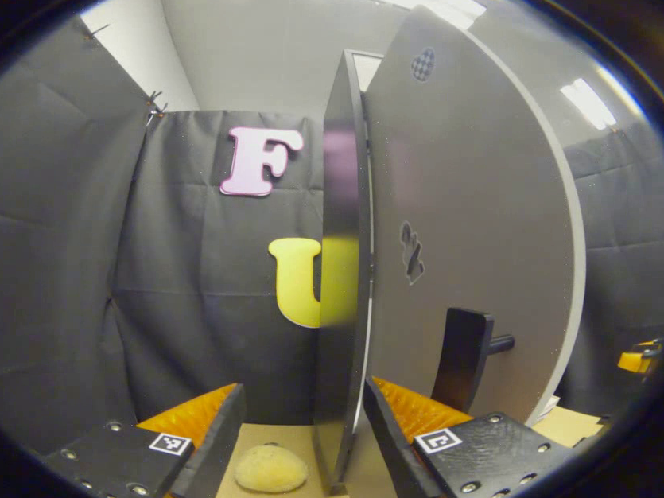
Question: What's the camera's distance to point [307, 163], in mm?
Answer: 948 mm

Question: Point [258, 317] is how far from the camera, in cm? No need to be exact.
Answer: 74 cm

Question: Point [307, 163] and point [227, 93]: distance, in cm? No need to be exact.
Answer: 226 cm

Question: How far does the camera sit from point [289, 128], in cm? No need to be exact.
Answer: 98 cm

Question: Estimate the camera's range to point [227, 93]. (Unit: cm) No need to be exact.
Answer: 217 cm

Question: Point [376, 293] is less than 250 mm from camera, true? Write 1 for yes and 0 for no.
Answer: 0

